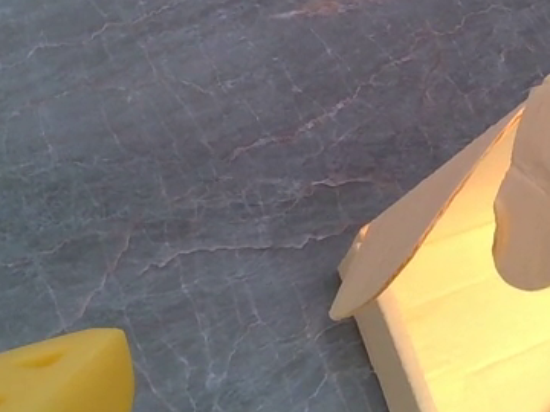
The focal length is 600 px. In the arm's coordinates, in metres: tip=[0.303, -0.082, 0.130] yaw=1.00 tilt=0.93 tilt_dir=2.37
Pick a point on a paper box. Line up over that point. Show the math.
Paper box: at (465, 348)
Where the gripper would land: (266, 397)
Error right in the image ≈ 0.072 m
Error up in the image ≈ 0.016 m
Image right, in the arm's axes = (cos(yaw), sin(yaw)) = (cos(1.00), sin(1.00)) = (0.540, 0.841)
Image up, in the arm's axes = (-sin(yaw), cos(yaw)) = (-0.841, 0.540)
Move = error right · image right + error up · image up = 0.072 · (0.540, 0.841) + 0.016 · (-0.841, 0.540) = (0.025, 0.069) m
New position = tip + move = (0.303, -0.082) + (0.025, 0.069) = (0.328, -0.013) m
Distance to move = √(0.025² + 0.069²) = 0.073 m
Lined up before the move (within 0.02 m)? 0.073 ≥ 0.02, so no
